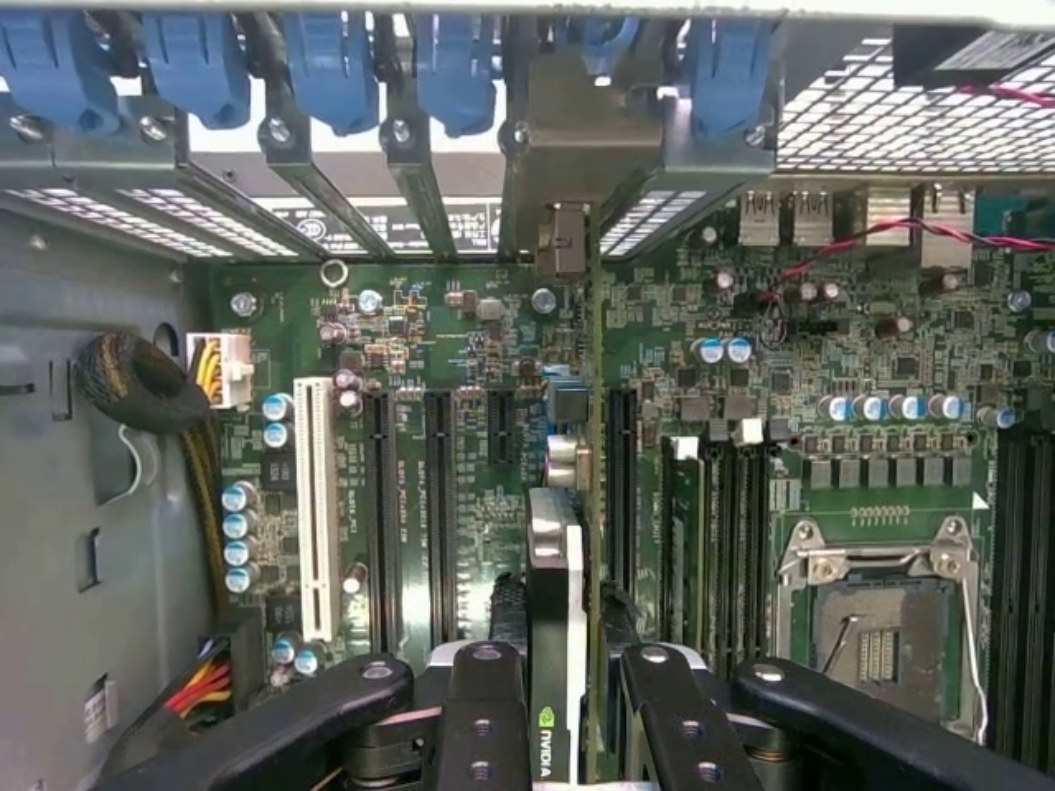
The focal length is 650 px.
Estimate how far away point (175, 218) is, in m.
0.149
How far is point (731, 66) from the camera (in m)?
0.097
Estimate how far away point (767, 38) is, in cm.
9.4
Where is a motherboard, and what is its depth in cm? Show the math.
Position in the image: (797, 454)
Edges: (223, 425), (997, 484)
Size in the image = sqrt((997 - 223)^2 + (484 - 425)^2) = 776 px
Real size ≈ 27.5 cm
Depth = focal length * real size / size in the image = 650 * 27.5 / 776 = 23.0 cm
